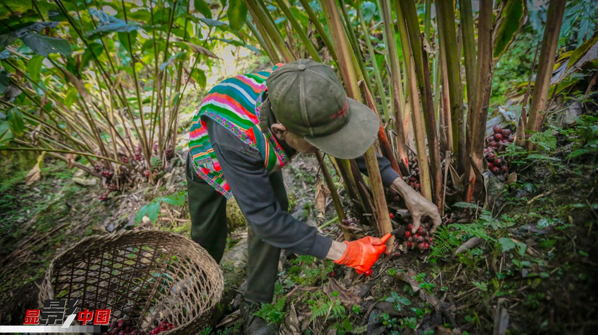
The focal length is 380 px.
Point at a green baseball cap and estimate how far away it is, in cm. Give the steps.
Location: (321, 109)
Edge pixels: (272, 72), (369, 146)
Size in the image = √((369 − 272)² + (146 − 72)²) = 122 px
Actual size ≈ 27.5 cm
Distance from the camera = focal length × actual size ÷ size in the image = 380 × 27.5 ÷ 122 = 85.7 cm
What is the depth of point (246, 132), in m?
0.942
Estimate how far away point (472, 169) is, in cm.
100.0
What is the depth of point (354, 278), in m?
1.112
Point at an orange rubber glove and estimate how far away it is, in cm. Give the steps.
Location: (363, 252)
Edge pixels: (336, 263), (390, 237)
Size in the image = √((390 − 336)² + (263 − 237)²) = 60 px
Actual size ≈ 16.1 cm
Distance from the camera = focal length × actual size ÷ size in the image = 380 × 16.1 ÷ 60 = 102.0 cm
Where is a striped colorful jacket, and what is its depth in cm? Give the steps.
Location: (237, 120)
Edge pixels: (213, 187), (252, 73)
Size in the image = √((252 − 213)² + (187 − 73)²) = 120 px
Actual size ≈ 31.5 cm
Distance from the camera = focal length × actual size ÷ size in the image = 380 × 31.5 ÷ 120 = 99.8 cm
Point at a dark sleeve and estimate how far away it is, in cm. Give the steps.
Location: (261, 196)
Edge pixels: (207, 122), (319, 257)
Size in the image = √((319 − 207)² + (257 − 122)²) = 175 px
Actual size ≈ 45.1 cm
Distance from the camera = focal length × actual size ÷ size in the image = 380 × 45.1 ÷ 175 = 97.9 cm
